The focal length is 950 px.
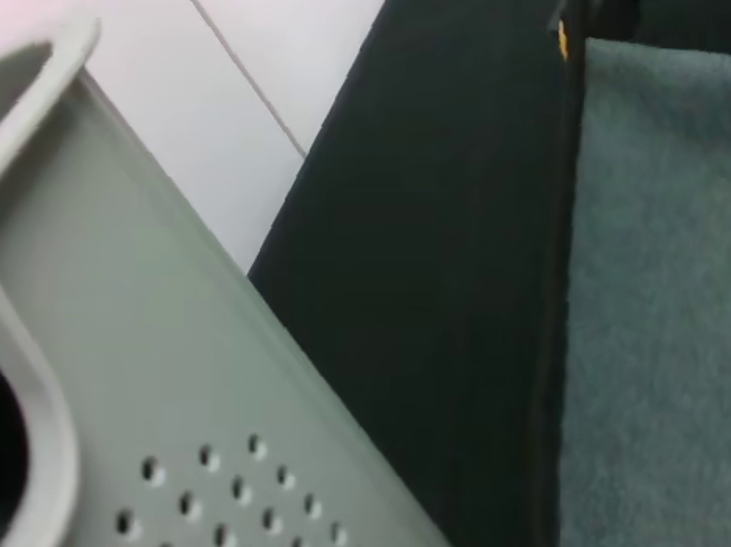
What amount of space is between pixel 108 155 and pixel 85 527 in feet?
0.226

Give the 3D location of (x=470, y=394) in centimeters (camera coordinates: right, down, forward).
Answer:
(4.4, 5.1, 39.7)

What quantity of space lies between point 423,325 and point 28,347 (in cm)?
30.7

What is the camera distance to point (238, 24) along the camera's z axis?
58.0 centimetres

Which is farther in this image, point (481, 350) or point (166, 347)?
point (481, 350)

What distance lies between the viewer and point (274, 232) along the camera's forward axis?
55.1cm

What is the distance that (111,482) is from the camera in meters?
0.155

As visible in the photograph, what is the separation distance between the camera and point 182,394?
177 millimetres

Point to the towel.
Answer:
(711, 394)

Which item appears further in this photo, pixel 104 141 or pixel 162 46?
pixel 162 46

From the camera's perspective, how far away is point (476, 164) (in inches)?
20.13

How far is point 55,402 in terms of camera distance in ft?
0.473

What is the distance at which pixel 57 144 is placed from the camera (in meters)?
0.165

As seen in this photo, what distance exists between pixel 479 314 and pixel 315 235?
0.139 meters

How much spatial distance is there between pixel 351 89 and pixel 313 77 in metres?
0.029

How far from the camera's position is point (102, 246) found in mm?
169

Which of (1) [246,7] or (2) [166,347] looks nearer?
(2) [166,347]

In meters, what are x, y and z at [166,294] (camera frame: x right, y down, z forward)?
(-0.038, 0.004, 0.181)
